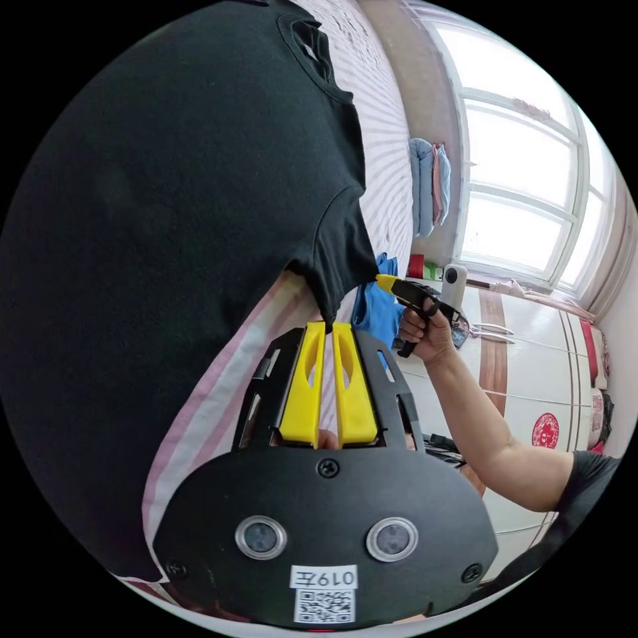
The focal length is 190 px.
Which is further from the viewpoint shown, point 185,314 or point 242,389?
point 242,389

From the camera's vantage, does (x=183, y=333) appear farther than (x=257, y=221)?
No

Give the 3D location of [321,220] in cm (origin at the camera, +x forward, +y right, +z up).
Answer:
(16.6, 0.0, 10.1)

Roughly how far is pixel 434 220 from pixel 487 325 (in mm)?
1004

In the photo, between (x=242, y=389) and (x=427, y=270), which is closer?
(x=242, y=389)

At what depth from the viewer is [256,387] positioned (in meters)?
0.08

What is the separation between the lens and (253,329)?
136 mm

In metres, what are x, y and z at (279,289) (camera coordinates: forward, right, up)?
(0.150, -0.036, 0.029)

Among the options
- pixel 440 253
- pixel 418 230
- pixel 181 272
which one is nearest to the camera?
pixel 181 272

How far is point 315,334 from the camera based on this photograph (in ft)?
0.37

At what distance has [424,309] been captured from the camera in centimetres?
26.4

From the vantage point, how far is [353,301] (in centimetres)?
30.0

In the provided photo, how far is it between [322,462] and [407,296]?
0.890 feet

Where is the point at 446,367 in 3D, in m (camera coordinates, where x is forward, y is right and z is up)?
(0.292, 0.227, -0.078)

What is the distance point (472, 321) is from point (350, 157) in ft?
5.49

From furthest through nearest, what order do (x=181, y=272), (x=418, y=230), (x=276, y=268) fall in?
(x=418, y=230), (x=276, y=268), (x=181, y=272)

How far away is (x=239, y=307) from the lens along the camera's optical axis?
11.5cm

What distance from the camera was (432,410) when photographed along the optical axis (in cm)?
103.5

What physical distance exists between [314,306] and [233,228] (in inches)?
4.72

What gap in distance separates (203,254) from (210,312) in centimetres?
3.5

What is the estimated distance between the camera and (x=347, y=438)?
0.06 metres

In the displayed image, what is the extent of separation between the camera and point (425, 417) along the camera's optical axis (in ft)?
3.37

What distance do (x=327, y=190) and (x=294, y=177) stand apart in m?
0.05
